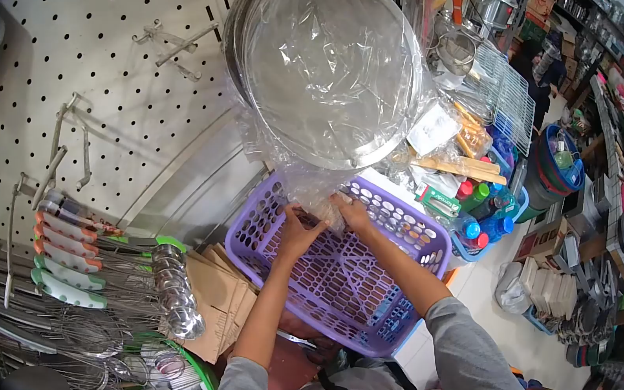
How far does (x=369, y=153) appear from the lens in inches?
13.56

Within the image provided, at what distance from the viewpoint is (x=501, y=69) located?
713 millimetres

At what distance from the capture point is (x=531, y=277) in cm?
94.1

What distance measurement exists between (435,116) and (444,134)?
86 millimetres

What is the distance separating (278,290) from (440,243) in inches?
14.05

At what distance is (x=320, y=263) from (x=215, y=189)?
319mm

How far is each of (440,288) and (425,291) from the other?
28mm

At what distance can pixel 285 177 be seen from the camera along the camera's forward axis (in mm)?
298

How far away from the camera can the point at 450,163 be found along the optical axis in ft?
2.001

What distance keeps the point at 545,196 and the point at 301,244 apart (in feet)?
4.081

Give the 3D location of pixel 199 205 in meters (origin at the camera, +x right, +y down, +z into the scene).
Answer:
(-0.256, 0.025, 0.510)

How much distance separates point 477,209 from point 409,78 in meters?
0.589

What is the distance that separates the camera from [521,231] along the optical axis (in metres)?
1.292

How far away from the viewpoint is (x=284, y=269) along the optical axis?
455mm

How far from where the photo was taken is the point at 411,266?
40.2 centimetres

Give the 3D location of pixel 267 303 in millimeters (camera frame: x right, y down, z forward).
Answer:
(-82, 198, 405)

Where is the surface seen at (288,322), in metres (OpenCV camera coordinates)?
(-0.062, 0.323, 0.550)

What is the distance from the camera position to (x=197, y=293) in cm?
43.5
